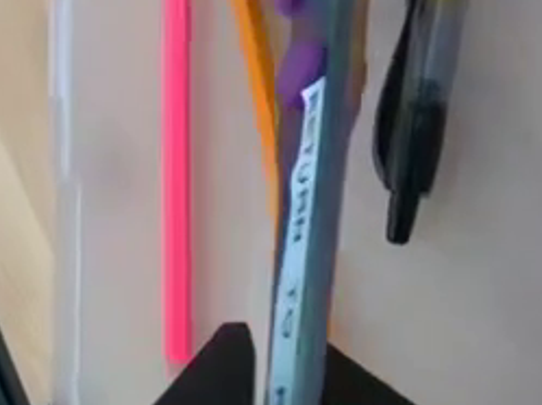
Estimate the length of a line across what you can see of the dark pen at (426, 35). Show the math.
Actual size ≈ 1.2 cm
Endpoints: (401, 31), (457, 41)
Size in the image = √((457 − 401)² + (41 − 31)²) = 57 px
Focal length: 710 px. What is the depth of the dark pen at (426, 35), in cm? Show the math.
Depth = focal length × actual size / size in the image = 710 × 1.2 / 57 = 14.9 cm
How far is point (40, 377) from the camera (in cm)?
25.0
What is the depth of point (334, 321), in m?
0.17
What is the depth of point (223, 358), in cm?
8.9
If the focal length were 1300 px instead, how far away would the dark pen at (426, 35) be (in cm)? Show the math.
Depth = focal length × actual size / size in the image = 1300 × 1.2 / 57 = 27.4 cm
